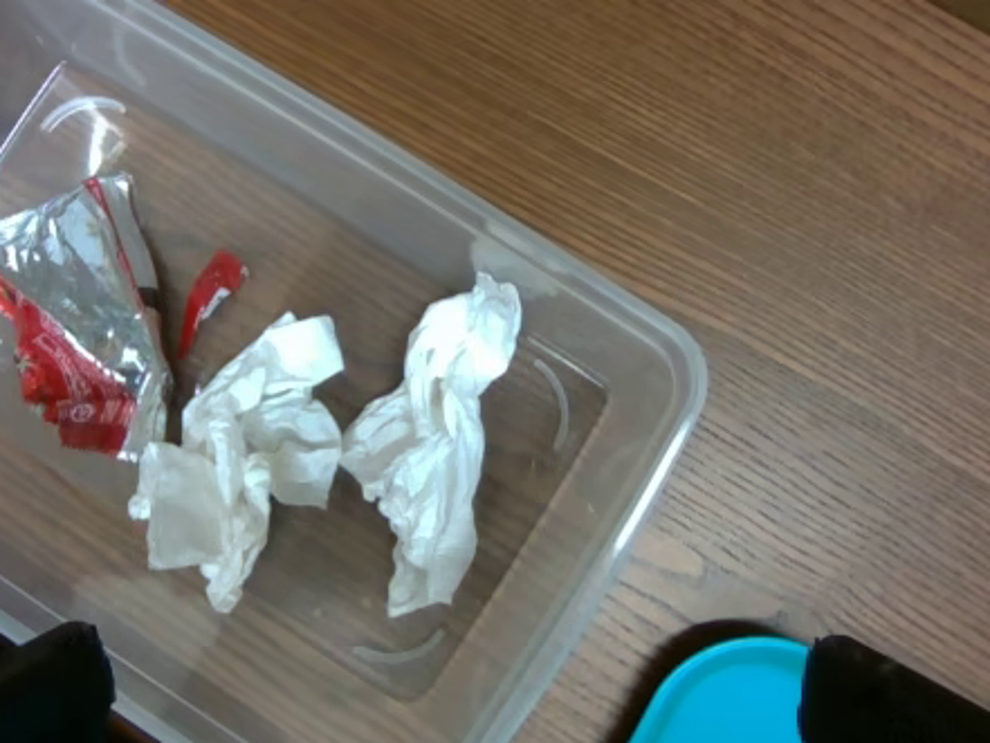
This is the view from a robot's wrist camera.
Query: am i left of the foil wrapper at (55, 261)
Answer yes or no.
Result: no
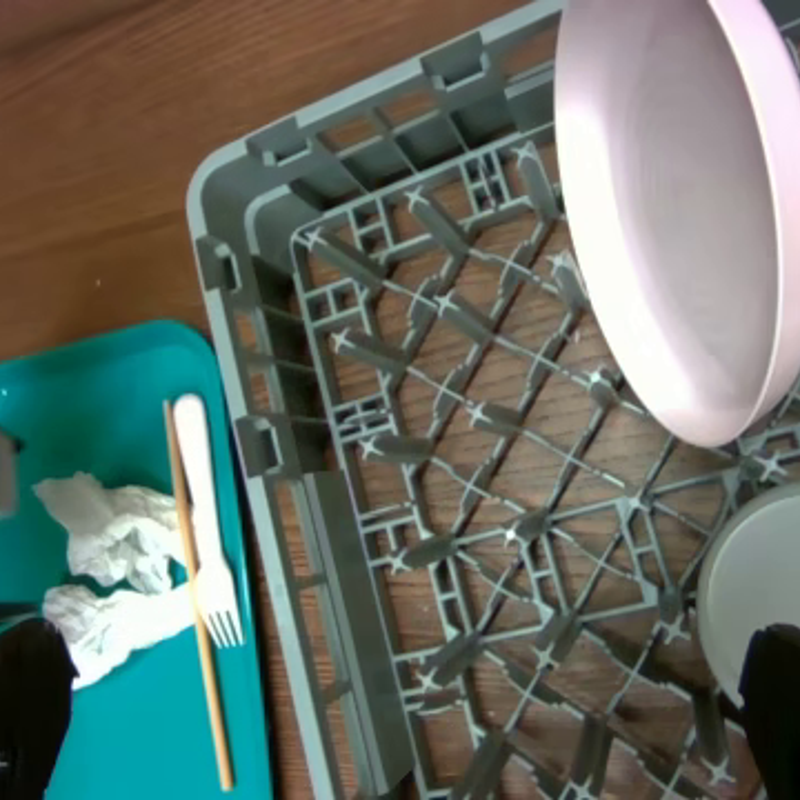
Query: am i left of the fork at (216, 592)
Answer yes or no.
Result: no
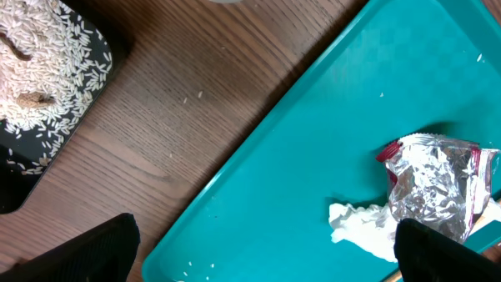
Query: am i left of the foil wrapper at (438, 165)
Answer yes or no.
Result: yes
